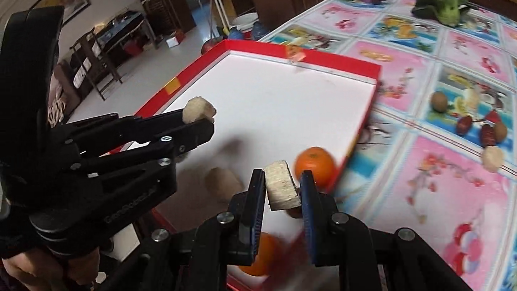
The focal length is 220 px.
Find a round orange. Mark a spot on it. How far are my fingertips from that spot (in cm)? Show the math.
Where the fingertips would meet: pixel (284, 179), depth ≈ 12.9 cm
Round orange: pixel (315, 160), depth ≈ 15.8 cm
Forward = object depth - fingertip depth = 15.8 - 12.9 = 2.9 cm
Right of the fingertips ≈ 2.3 cm
Down from the fingertips ≈ -0.6 cm
Total distance = √(forward² + right² + down²) = √(2.9² + 2.3² + (-0.6)²) = 3.7 cm
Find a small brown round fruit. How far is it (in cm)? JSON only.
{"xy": [438, 100], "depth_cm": 19.5}
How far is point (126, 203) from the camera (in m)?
0.07
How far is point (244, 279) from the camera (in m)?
0.13
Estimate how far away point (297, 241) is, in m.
0.14
